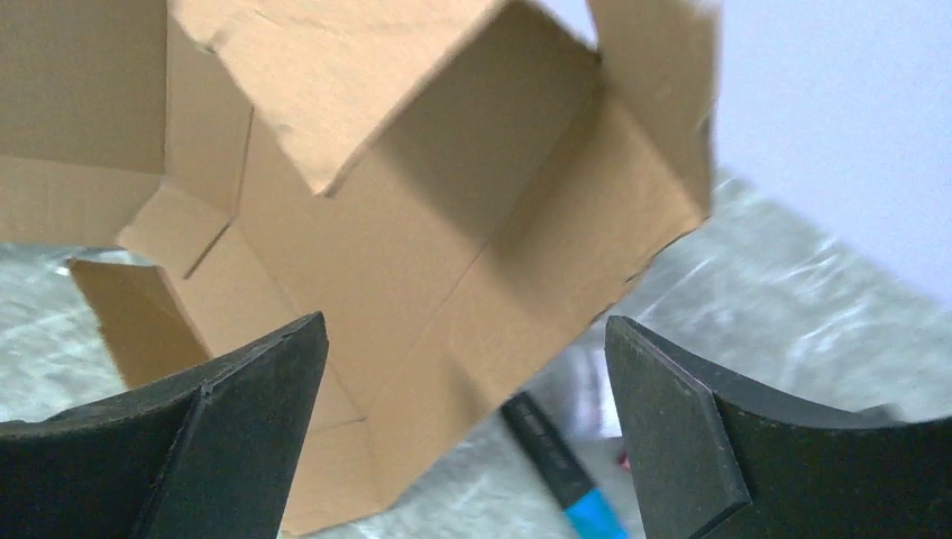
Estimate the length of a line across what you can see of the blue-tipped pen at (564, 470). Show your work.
Physical span ≈ 2.6 cm
Edges: (545, 483), (580, 460)
Apparent span = √((580 − 545)² + (483 − 460)²) = 42 px
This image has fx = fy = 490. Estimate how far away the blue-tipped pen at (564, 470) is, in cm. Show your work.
Distance from the camera = focal length × physical span / apparent span = 490 × 2.6 / 42 = 30.3 cm
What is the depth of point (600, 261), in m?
0.160
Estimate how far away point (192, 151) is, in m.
0.336
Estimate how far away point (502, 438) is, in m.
0.321
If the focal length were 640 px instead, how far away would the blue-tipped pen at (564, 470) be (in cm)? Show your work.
Distance from the camera = focal length × physical span / apparent span = 640 × 2.6 / 42 = 39.6 cm
